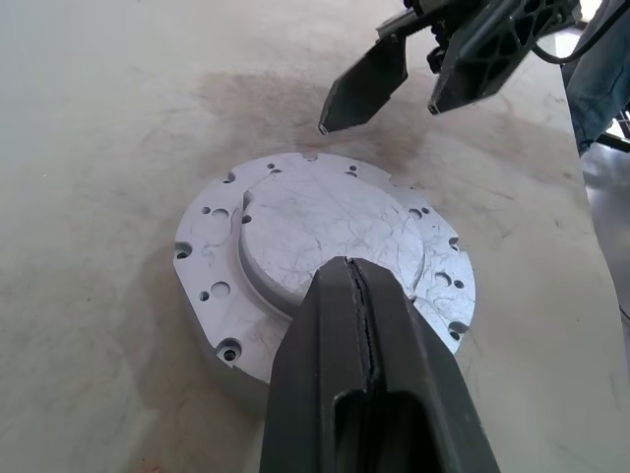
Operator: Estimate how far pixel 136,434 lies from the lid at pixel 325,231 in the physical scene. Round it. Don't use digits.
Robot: Three inches
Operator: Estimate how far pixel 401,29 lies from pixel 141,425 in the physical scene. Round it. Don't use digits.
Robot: Eight inches
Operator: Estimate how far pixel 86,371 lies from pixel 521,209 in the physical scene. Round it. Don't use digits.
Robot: Eight inches
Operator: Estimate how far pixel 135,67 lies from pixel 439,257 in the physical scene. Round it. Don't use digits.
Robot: Eight inches
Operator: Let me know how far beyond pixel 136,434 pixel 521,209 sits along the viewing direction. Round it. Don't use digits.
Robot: Four inches
